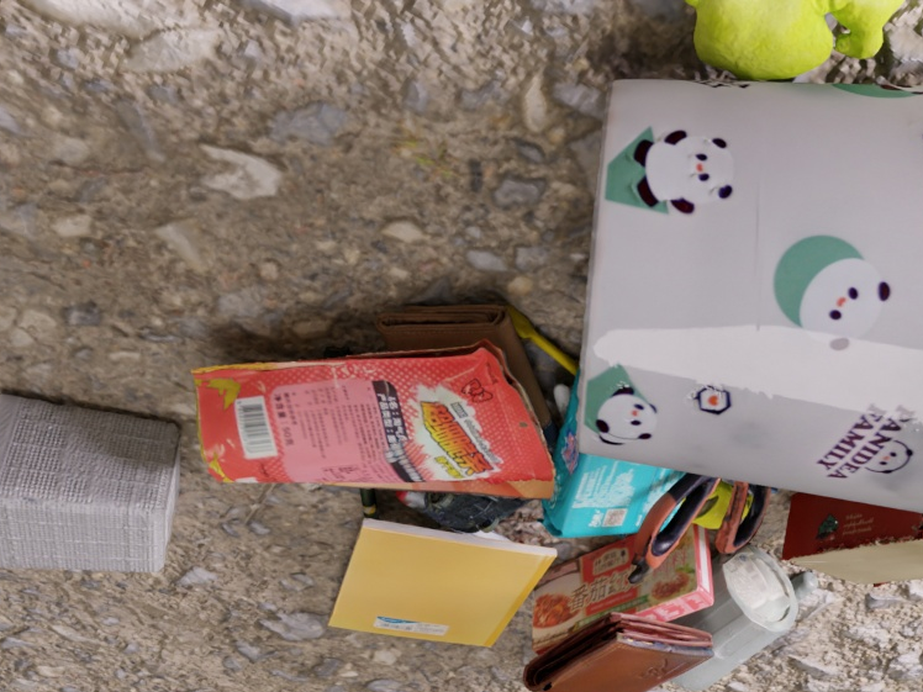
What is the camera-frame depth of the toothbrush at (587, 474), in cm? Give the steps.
Opposite edges: (574, 390), (574, 537)
Real span across the view ≈ 10.5 cm
Apparent span = 537 - 390 = 147 px
Focal length ≈ 1130 px
Depth = focal length · real span / apparent span = 1130 · 10.5 / 147 = 80.7 cm
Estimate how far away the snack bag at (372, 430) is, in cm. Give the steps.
Opposite edges: (197, 404), (541, 425)
Real span across the view ≈ 21.3 cm
Apparent span = √((541 - 197)² + (425 - 404)²) = 345 px
Depth = focal length · real span / apparent span = 1130 · 21.3 / 345 = 69.8 cm
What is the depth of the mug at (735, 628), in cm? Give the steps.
Opposite edges: (773, 556), (679, 688)
Real span across the view ≈ 13.3 cm
Apparent span = √((773 - 679)² + (688 - 556)²) = 162 px
Depth = focal length · real span / apparent span = 1130 · 13.3 / 162 = 92.8 cm
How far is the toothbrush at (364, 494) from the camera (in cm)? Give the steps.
Opposite edges: (337, 346), (365, 517)
Real span across the view ≈ 12.1 cm
Apparent span = √((365 - 337)² + (517 - 346)²) = 173 px
Depth = focal length · real span / apparent span = 1130 · 12.1 / 173 = 79.0 cm
